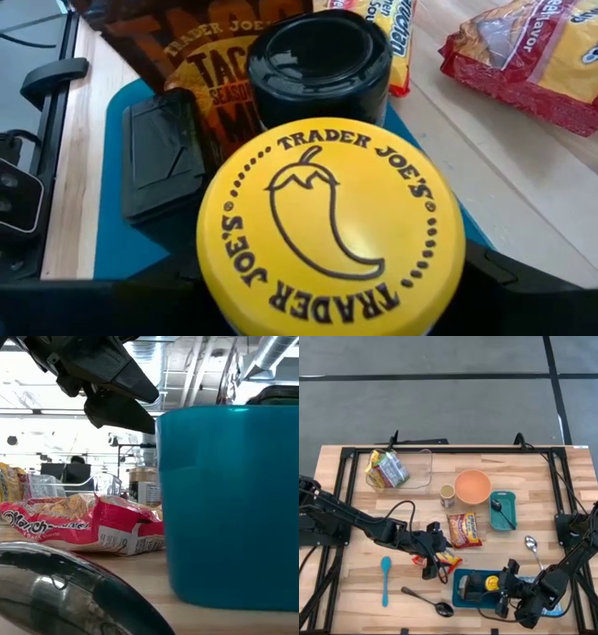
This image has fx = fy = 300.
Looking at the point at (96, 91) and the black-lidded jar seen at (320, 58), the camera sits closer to the black-lidded jar seen at (320, 58).
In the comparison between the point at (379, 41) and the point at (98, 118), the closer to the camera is the point at (379, 41).
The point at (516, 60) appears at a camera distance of 183 millimeters.
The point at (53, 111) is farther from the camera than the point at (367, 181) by 205 millimeters.
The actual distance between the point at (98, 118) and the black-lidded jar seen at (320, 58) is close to 240 millimeters.
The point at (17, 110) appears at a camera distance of 273 millimeters.
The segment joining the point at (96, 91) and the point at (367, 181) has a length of 302 millimeters.
